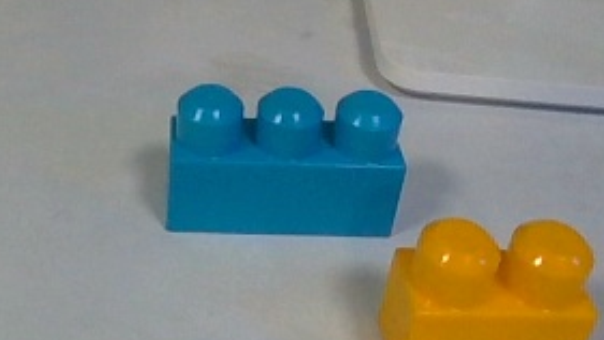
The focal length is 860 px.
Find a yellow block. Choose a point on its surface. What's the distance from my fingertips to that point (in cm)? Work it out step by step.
Where the fingertips would meet: pixel (283, 265), depth ≈ 10.2 cm
Yellow block: pixel (478, 313), depth ≈ 28.3 cm
Forward = object depth - fingertip depth = 28.3 - 10.2 = 18.1 cm
Right of the fingertips ≈ 8.3 cm
Down from the fingertips ≈ 4.9 cm
Total distance = √(forward² + right² + down²) = √(18.1² + 8.3² + 4.9²) = 20.5 cm
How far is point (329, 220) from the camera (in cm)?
35.8
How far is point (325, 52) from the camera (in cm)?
49.5
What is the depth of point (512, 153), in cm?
42.3
